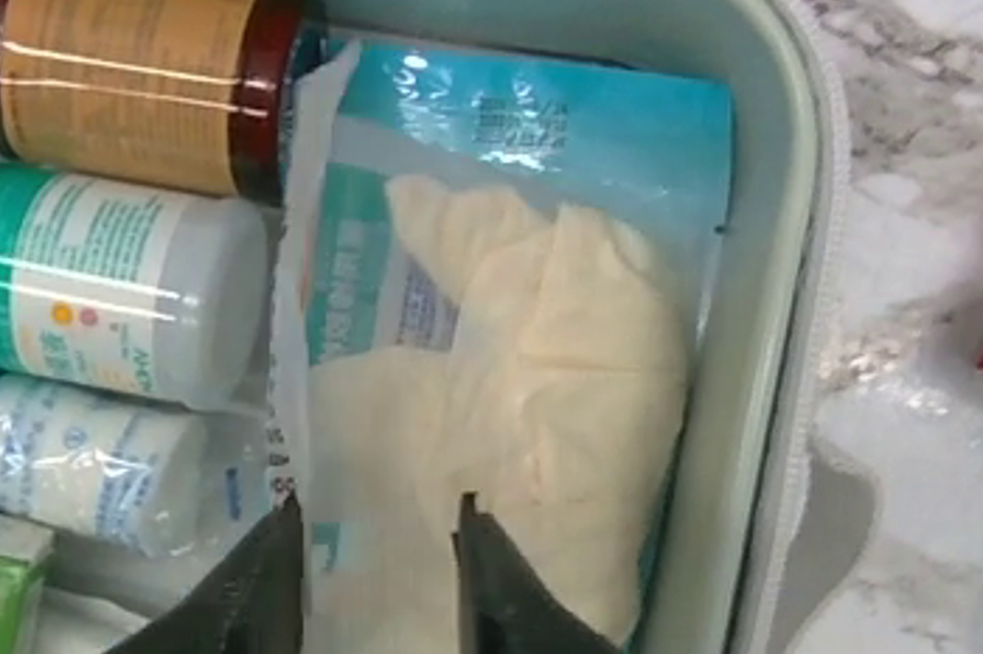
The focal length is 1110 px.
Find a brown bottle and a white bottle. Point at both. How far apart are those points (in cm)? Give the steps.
Brown bottle: pixel (150, 77), depth ≈ 21.4 cm
White bottle: pixel (68, 276), depth ≈ 21.6 cm
Offset across the image ≈ 4.2 cm
Depth offset = 21.6 - 21.4 = 0.2 cm
Distance = sqrt(offset across the image^2 + depth offset^2) = sqrt(4.2^2 + 0.2^2) = 4.2 cm
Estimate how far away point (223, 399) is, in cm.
24.0
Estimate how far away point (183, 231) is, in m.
0.219
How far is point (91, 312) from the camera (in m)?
0.217
